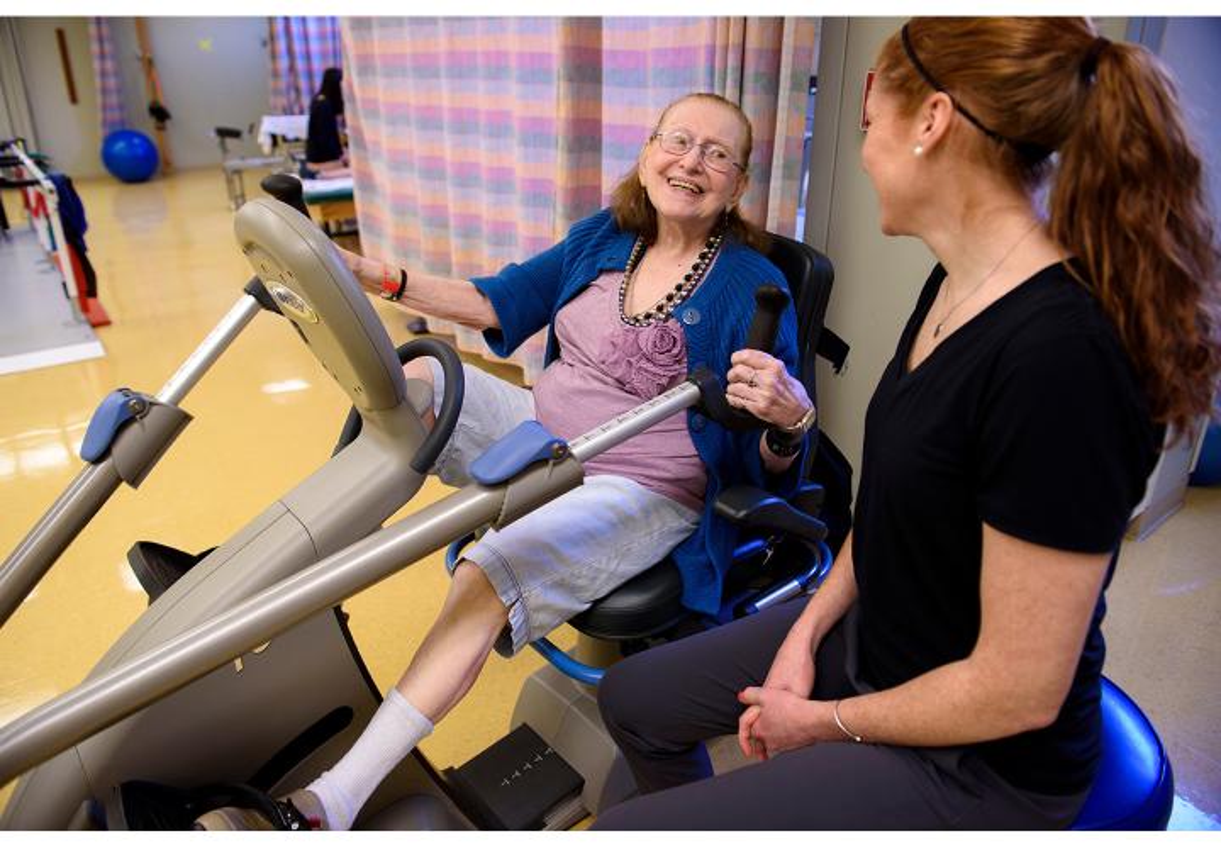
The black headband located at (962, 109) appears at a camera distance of 1.22 metres.
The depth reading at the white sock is 1.56 metres.
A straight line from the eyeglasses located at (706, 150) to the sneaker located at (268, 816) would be 1.10 metres long.
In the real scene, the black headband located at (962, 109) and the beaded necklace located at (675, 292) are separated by 0.75 metres, point to point.
